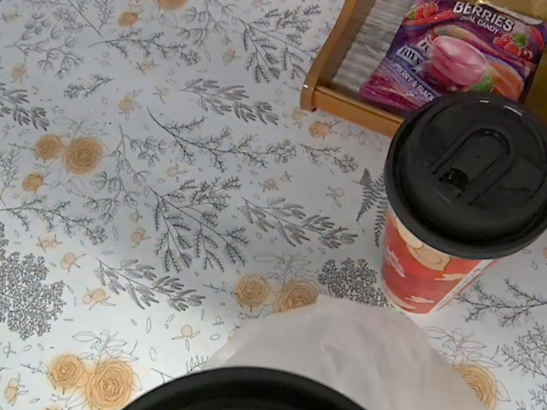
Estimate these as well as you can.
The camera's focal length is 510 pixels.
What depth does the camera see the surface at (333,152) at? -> Approx. 19.1 inches.
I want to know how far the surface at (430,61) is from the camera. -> Approx. 18.5 inches.
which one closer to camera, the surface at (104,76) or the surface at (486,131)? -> The surface at (486,131).
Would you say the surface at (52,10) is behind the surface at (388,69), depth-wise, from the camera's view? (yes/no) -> Yes.
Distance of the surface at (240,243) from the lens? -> Approx. 17.8 inches.
